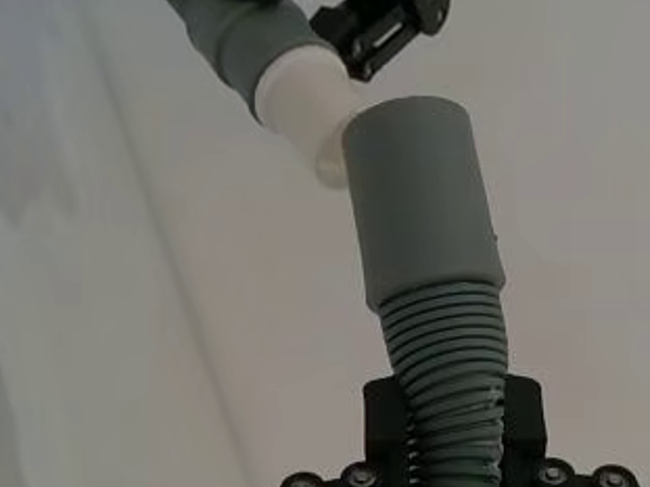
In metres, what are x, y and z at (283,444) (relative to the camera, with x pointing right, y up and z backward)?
(-0.031, -0.151, -0.617)

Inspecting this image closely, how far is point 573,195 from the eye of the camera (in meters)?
0.691

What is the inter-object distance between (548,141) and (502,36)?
121mm

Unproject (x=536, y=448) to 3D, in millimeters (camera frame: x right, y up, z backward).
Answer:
(41, -40, -153)

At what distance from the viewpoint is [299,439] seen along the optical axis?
2.015 feet

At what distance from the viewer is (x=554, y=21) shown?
2.543ft

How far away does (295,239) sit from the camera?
696mm

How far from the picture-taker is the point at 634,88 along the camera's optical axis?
0.736 meters

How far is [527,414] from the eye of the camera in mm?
157

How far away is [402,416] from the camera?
0.159 meters

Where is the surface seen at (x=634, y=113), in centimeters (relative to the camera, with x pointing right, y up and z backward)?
(28.0, 11.8, -72.5)

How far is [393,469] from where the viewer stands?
152 mm

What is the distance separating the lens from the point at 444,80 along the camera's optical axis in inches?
30.01
